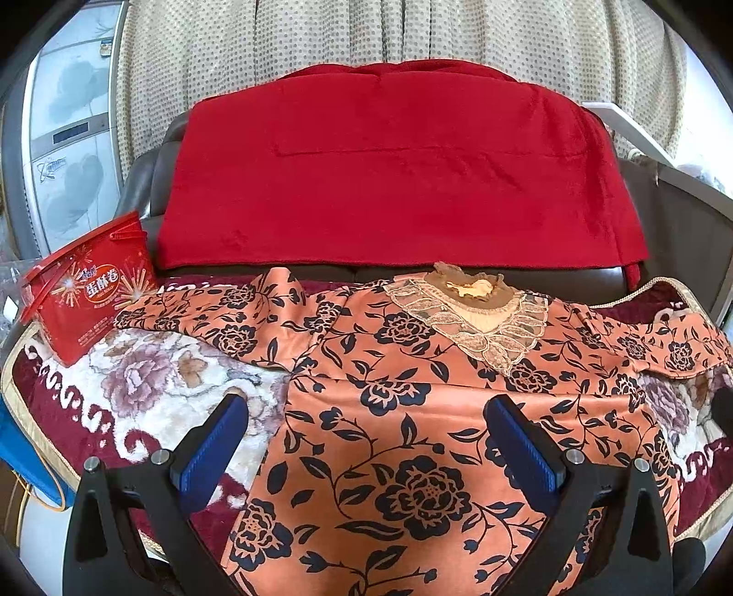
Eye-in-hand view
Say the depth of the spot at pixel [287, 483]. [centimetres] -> It's roughly 20.2 cm from the lens.
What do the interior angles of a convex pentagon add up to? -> 540 degrees
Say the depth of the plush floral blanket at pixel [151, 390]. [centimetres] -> About 26.2 cm from the camera.
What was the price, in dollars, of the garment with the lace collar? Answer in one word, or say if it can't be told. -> Unknown
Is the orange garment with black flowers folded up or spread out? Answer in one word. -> Spread
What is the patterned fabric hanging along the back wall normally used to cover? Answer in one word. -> Window
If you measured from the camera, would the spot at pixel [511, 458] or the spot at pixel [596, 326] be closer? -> Pretty sure it's the spot at pixel [511, 458].
